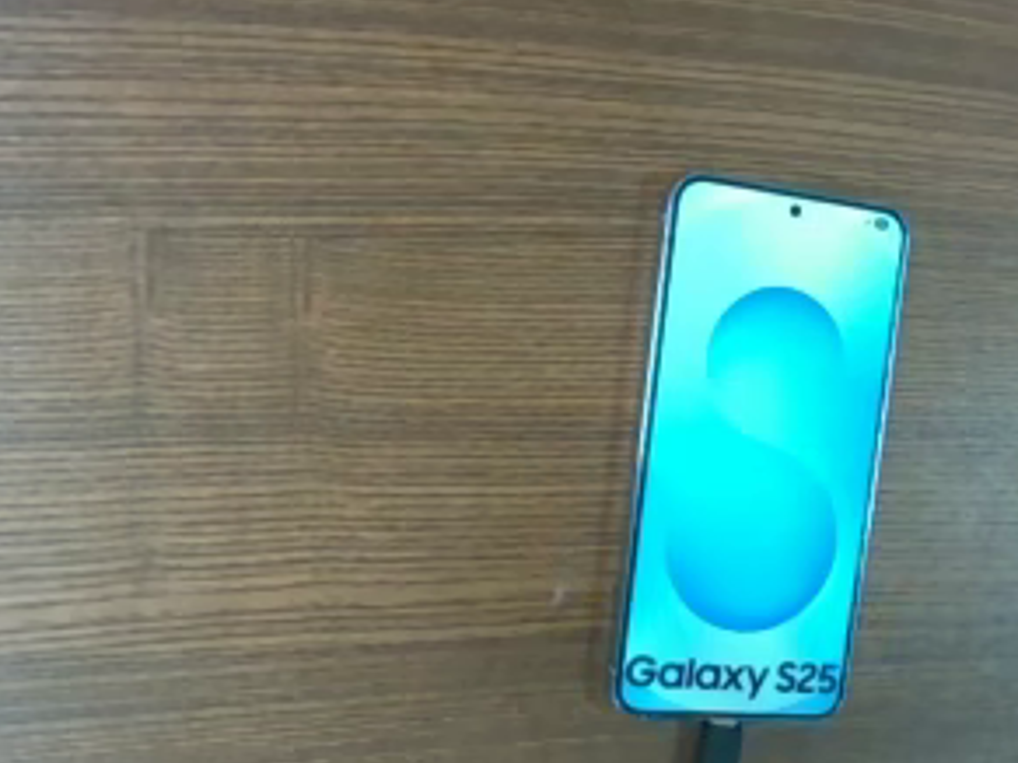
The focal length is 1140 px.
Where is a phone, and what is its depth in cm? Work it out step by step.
Pixel: (781, 260)
Opposite edges: (726, 714), (791, 193)
Size in pixels = √((791 − 726)² + (714 − 193)²) = 525 px
True size ≈ 14.5 cm
Distance from the camera = focal length × true size ÷ size in pixels = 1140 × 14.5 ÷ 525 = 31.5 cm
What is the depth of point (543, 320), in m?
0.299
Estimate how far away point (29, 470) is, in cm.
26.7
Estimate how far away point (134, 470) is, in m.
0.274
